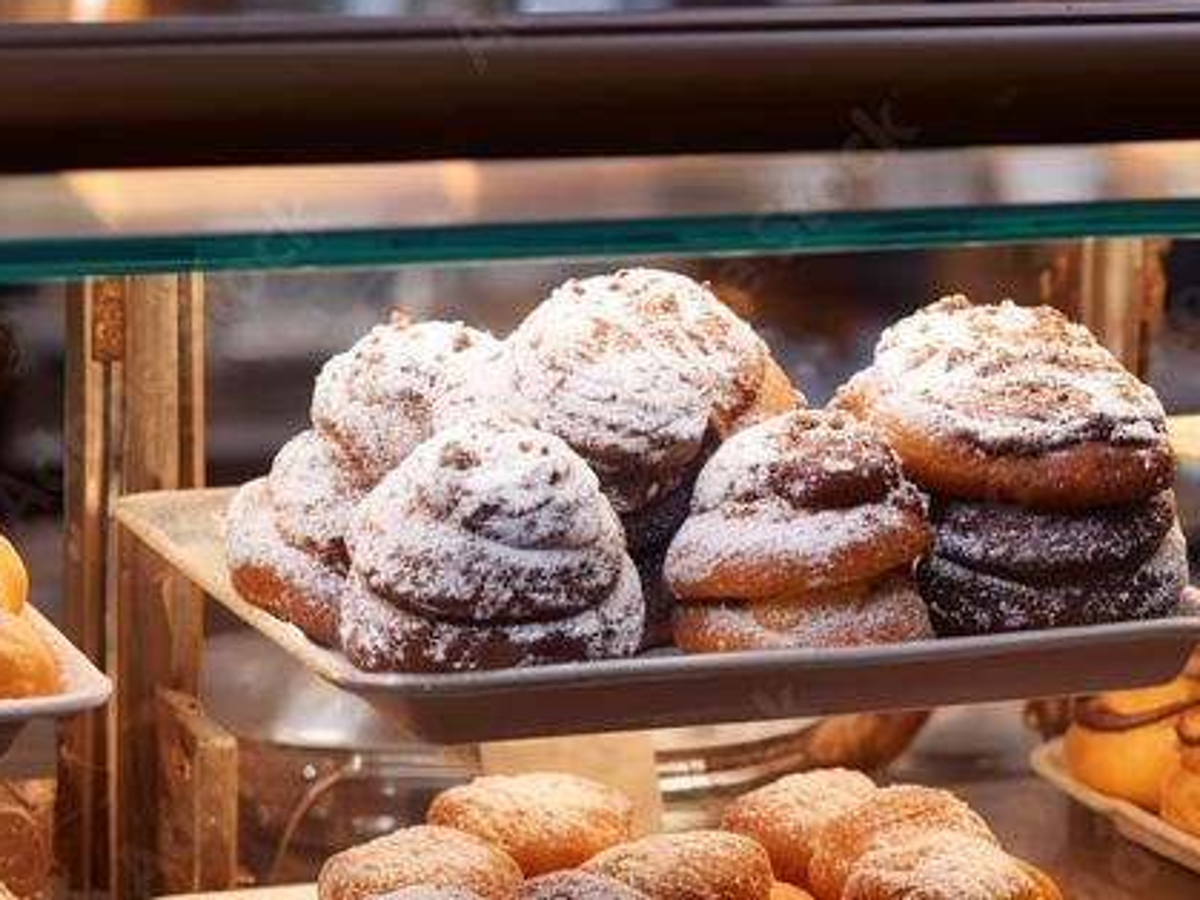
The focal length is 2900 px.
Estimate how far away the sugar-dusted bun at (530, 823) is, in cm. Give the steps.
Edge pixels: (427, 822), (632, 809)
Physical size: about 16.7 cm
Size in the image = sqrt((632 - 427)^2 + (822 - 809)^2) = 205 px
Depth = focal length * physical size / size in the image = 2900 * 16.7 / 205 = 236.2 cm
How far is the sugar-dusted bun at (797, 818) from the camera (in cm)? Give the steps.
Edge pixels: (859, 772), (778, 880)
Physical size: about 11.3 cm
Size in the image = sqrt((859 - 778)^2 + (880 - 772)^2) = 135 px
Depth = focal length * physical size / size in the image = 2900 * 11.3 / 135 = 242.7 cm
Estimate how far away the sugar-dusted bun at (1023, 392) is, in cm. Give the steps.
Edge pixels: (831, 402), (1168, 440)
Physical size: about 24.3 cm
Size in the image = sqrt((1168 - 831)^2 + (440 - 402)^2) = 339 px
Depth = focal length * physical size / size in the image = 2900 * 24.3 / 339 = 207.9 cm
